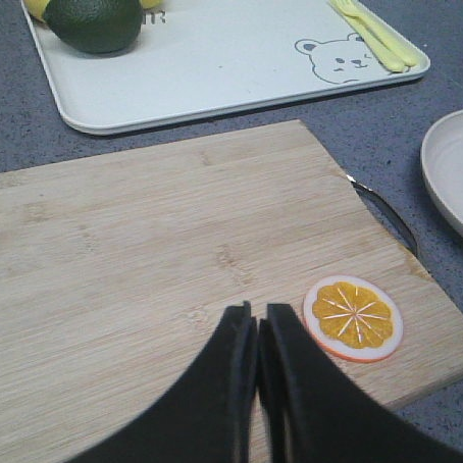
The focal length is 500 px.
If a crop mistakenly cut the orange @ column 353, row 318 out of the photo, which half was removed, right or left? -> right
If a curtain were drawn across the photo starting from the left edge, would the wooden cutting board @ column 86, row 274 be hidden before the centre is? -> yes
